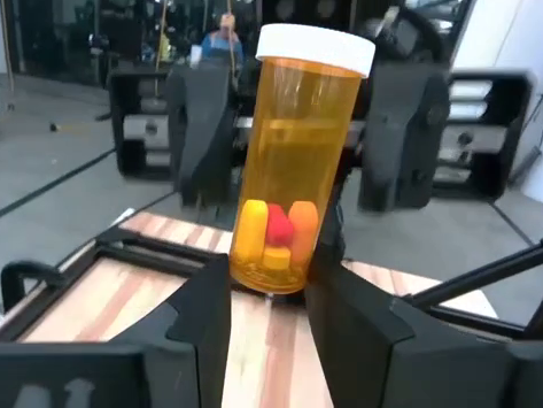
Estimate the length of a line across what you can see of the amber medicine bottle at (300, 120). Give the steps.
Physical span ≈ 6.8 cm
Opposite edges: (267, 292), (319, 28)
Span in the image = sqrt((319 - 267)^2 + (292 - 28)^2) = 269 px
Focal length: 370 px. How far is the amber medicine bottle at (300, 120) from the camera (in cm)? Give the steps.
Distance = focal length * physical span / span in the image = 370 * 6.8 / 269 = 9.4 cm
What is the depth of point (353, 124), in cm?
16.5
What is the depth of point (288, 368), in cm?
51.4
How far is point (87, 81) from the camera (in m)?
5.271
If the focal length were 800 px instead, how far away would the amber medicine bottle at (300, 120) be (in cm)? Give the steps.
Distance = focal length * physical span / span in the image = 800 * 6.8 / 269 = 20.2 cm
